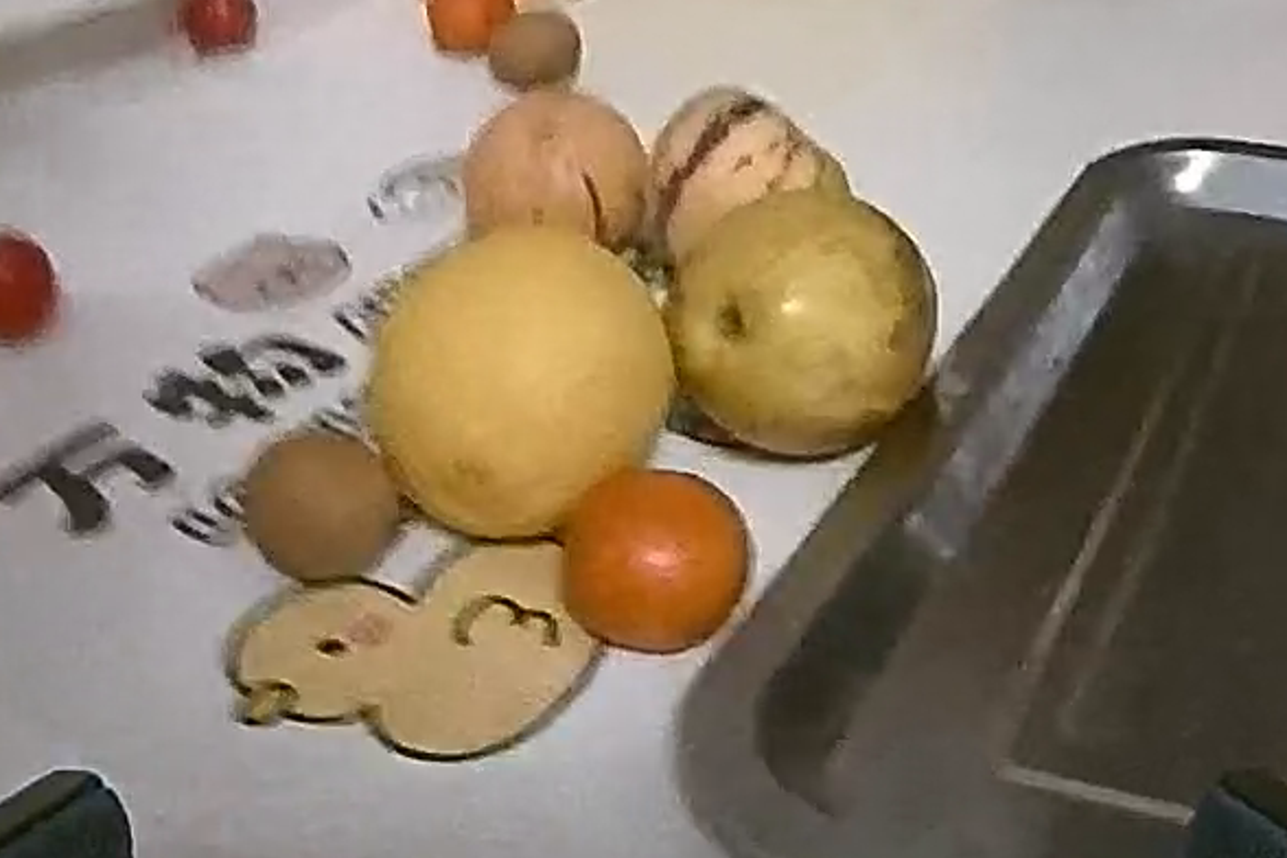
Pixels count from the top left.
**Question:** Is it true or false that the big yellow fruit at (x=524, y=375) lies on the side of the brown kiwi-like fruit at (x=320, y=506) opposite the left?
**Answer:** True

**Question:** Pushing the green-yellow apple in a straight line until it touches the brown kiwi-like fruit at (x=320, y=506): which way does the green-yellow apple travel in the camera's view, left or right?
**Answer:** Left

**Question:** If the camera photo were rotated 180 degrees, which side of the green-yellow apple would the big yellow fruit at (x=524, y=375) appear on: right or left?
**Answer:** Right

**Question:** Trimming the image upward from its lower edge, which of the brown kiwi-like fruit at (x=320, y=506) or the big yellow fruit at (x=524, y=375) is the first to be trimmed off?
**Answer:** The brown kiwi-like fruit

